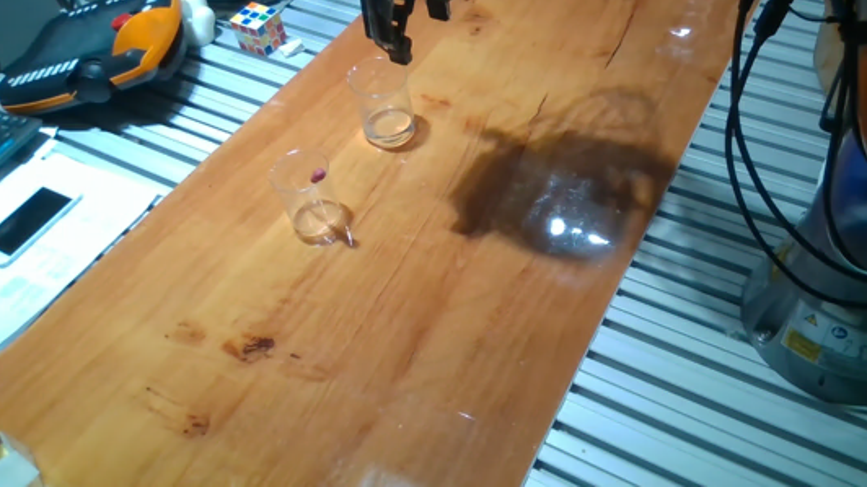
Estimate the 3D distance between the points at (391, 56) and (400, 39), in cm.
2.4
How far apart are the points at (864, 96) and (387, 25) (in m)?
0.448
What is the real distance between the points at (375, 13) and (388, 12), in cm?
1.3
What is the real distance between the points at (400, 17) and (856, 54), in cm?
44.3
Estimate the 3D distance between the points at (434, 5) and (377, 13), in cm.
13.1
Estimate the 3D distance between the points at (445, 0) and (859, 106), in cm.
48.1
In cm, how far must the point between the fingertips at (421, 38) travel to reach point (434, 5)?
4.6
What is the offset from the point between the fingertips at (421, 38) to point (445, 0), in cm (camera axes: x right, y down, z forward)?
2.7, -4.3, 0.3
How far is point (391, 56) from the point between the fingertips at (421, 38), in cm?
5.5
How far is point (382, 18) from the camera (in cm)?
74.0
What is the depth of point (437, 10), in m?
0.859
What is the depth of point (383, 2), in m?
0.729
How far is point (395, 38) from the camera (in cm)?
77.7
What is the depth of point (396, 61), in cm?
79.9
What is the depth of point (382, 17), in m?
0.738
